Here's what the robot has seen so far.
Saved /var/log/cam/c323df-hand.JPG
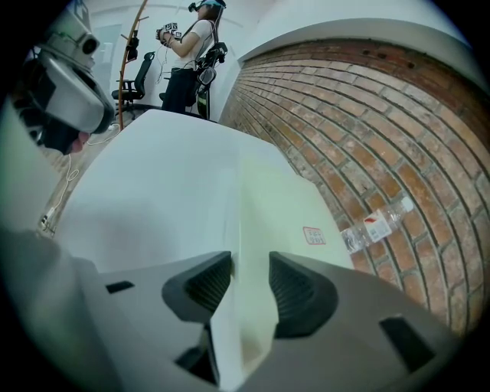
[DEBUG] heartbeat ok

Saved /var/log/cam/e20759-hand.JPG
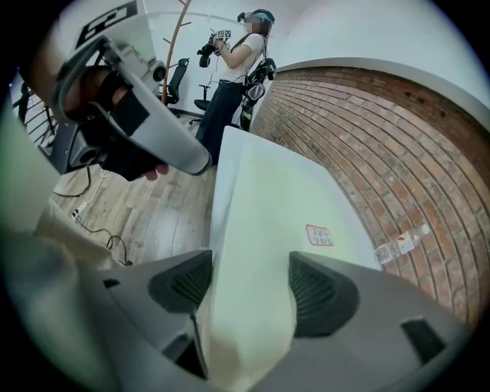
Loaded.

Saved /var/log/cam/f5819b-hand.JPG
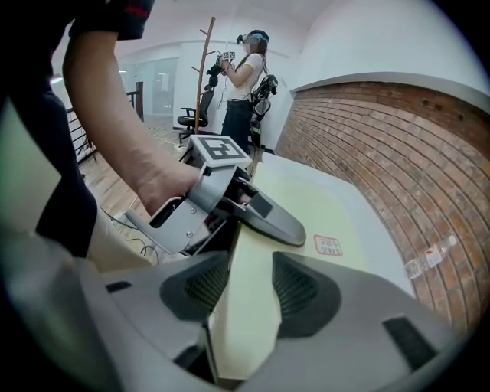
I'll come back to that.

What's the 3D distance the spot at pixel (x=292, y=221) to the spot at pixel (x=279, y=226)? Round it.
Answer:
2 centimeters
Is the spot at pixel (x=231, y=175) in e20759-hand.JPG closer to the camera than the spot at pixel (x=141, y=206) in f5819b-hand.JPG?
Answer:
yes
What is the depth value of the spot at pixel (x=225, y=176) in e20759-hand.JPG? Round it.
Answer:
22 centimeters
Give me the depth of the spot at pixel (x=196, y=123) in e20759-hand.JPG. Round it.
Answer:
195 centimeters
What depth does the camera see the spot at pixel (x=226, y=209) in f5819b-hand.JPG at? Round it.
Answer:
12 centimeters
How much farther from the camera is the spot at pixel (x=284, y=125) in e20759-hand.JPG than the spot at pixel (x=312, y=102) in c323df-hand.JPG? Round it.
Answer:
72 centimeters
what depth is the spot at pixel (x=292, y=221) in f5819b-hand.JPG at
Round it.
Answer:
12 centimeters
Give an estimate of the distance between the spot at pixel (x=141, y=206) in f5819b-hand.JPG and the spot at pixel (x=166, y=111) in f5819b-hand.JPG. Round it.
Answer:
284 centimeters
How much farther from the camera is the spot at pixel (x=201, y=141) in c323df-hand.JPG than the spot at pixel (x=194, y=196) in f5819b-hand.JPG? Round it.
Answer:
20 centimeters
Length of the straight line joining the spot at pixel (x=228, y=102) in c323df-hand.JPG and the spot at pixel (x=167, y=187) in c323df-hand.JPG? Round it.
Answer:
229 centimeters
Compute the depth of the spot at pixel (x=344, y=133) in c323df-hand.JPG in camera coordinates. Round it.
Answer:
29 centimeters
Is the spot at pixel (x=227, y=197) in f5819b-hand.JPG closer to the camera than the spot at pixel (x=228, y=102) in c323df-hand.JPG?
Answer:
yes
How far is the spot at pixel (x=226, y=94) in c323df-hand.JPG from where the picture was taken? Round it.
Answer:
185 centimeters
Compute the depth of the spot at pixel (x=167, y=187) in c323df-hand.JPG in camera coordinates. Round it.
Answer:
18 centimeters
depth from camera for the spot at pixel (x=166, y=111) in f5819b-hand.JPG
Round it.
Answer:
224 centimeters
